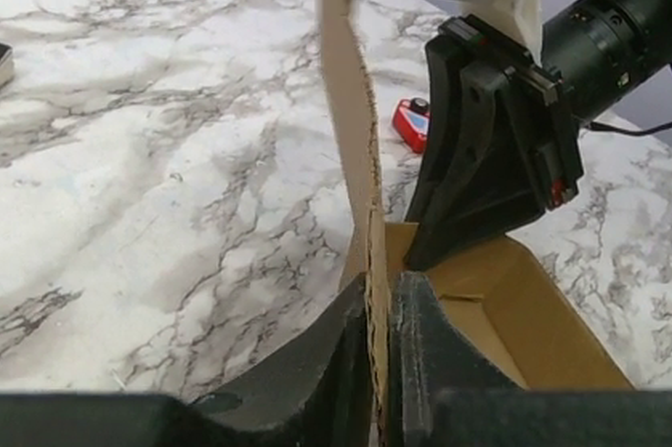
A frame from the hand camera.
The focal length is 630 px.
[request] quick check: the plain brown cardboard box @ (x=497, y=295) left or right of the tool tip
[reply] right
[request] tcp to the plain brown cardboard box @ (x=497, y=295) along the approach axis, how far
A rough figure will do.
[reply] approx. 11 cm
